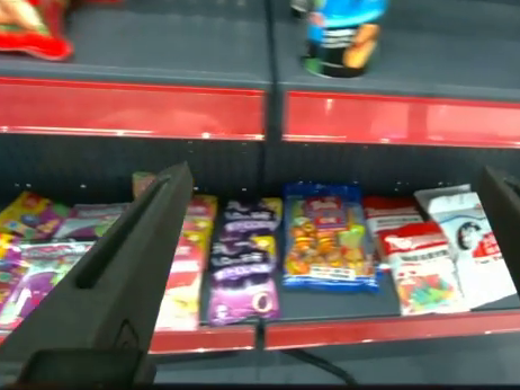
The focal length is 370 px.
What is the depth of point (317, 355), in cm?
94.3
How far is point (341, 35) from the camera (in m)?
0.290
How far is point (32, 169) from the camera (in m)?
0.695
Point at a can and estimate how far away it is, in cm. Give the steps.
Pixel: (350, 5)
Opposite edges: (306, 19), (377, 37)
Span in the image = √((377 − 306)² + (37 − 19)²) = 73 px
Real span ≈ 5.8 cm
Distance = focal length × real span ÷ span in the image = 370 × 5.8 ÷ 73 = 29.4 cm
